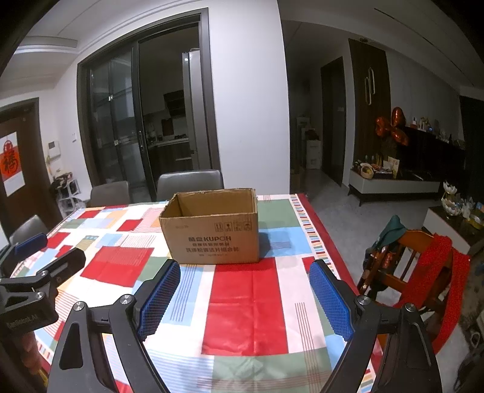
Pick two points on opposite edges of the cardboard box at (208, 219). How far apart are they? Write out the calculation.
Actual size ≈ 20.7 cm
Edges: (207, 191), (210, 264)
Size in pixels = √((210 - 207)² + (264 - 191)²) = 73 px
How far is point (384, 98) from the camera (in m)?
1.69
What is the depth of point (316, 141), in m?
3.28
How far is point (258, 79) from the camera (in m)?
1.21
